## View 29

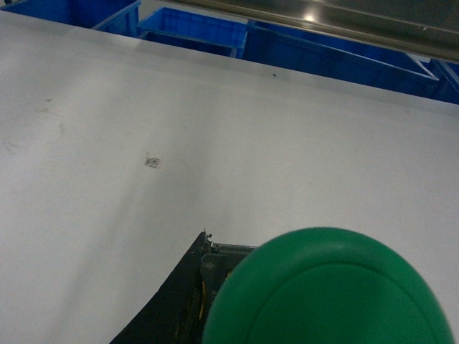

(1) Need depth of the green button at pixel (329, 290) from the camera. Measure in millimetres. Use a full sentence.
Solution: The depth of the green button at pixel (329, 290) is 59 mm.
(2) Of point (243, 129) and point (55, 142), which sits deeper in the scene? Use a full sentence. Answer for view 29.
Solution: Comparing point (243, 129) with point (55, 142), the object at greater depth is point (243, 129).
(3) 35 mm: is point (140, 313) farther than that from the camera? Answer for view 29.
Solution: yes
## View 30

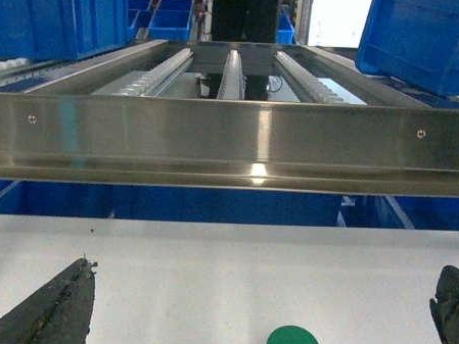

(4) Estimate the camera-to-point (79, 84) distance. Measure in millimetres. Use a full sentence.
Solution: From the lens, point (79, 84) is about 811 mm away.
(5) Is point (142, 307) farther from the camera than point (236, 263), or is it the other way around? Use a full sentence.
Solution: Checking point (142, 307) against point (236, 263), the farther from the camera turns out to be point (236, 263).
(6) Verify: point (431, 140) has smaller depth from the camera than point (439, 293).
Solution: no
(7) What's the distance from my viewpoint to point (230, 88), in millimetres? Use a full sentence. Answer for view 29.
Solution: Relative to the camera, point (230, 88) sits at a depth of 404 mm.
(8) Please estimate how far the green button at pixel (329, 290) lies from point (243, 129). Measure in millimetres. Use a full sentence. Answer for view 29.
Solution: As the crow flies, the green button at pixel (329, 290) to point (243, 129) is 311 mm.
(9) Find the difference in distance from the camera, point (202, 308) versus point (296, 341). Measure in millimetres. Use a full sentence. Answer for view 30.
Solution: The depth gap between point (296, 341) and the farther point (202, 308) is 115 mm.
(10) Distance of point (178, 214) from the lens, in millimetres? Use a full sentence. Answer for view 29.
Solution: Relative to the camera, point (178, 214) sits at a depth of 273 mm.
